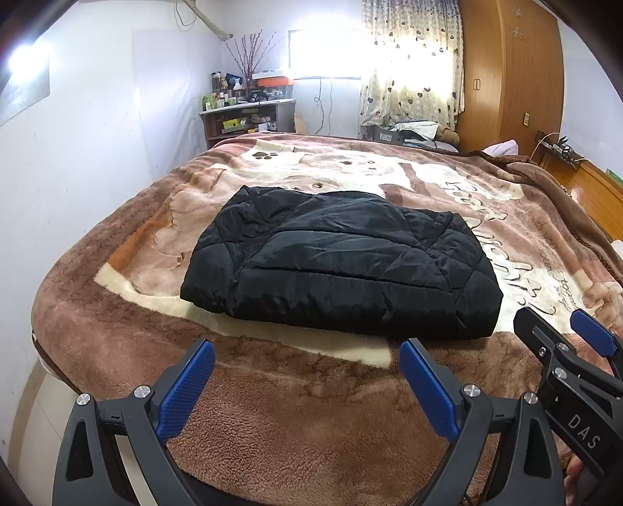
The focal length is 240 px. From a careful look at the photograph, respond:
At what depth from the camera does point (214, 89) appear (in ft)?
5.105

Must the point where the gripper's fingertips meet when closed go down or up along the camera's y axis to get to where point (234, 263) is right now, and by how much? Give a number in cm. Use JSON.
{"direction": "up", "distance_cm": 4.7}

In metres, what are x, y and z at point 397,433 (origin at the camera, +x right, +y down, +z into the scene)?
(0.103, 0.190, 0.220)

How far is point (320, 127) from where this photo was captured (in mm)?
1891

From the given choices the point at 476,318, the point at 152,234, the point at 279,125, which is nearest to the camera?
the point at 476,318

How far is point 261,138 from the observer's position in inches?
43.87

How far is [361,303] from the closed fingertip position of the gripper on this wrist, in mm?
188

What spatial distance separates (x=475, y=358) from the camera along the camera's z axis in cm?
29.4

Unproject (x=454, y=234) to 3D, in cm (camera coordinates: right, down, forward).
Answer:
(26.5, -6.7, 37.7)

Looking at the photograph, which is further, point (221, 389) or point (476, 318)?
point (476, 318)

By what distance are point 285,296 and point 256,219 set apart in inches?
7.02

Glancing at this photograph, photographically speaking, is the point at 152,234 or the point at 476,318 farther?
the point at 152,234

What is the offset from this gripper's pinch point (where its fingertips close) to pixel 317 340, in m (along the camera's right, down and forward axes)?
(0.012, 0.065, 0.203)

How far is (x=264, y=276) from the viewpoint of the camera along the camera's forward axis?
0.333 meters

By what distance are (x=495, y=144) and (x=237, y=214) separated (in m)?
1.510

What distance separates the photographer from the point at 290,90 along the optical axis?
65.62 inches

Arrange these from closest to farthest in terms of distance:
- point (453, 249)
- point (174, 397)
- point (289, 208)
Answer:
1. point (174, 397)
2. point (453, 249)
3. point (289, 208)

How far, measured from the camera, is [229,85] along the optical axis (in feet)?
5.188

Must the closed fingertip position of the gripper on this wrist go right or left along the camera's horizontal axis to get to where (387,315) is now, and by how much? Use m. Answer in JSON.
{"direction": "right", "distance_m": 0.103}

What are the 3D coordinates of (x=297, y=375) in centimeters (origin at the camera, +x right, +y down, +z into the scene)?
(-1.6, 13.7, 29.4)

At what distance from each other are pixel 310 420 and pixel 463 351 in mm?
254

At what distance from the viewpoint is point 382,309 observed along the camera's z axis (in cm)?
30.3

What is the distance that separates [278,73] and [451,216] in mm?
1924

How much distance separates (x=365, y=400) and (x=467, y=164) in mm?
1352

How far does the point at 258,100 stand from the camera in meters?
1.542

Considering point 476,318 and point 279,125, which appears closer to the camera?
point 476,318

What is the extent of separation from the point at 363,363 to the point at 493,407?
265mm
